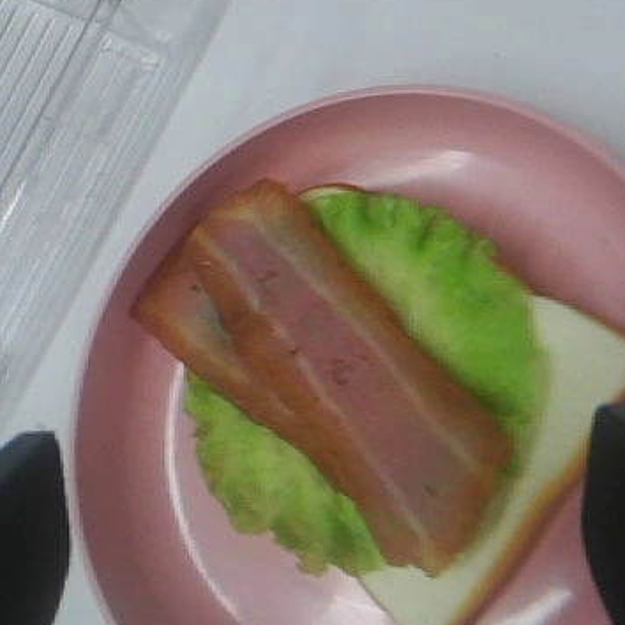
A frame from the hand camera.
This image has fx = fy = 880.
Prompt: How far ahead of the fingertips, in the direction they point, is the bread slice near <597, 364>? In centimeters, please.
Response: 11.8 cm ahead.

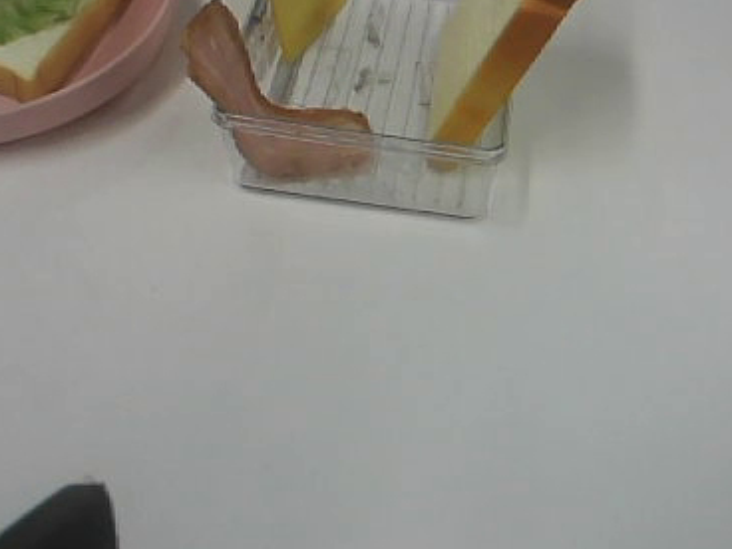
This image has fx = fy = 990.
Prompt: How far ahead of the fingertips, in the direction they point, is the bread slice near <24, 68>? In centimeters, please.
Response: 38.9 cm ahead.

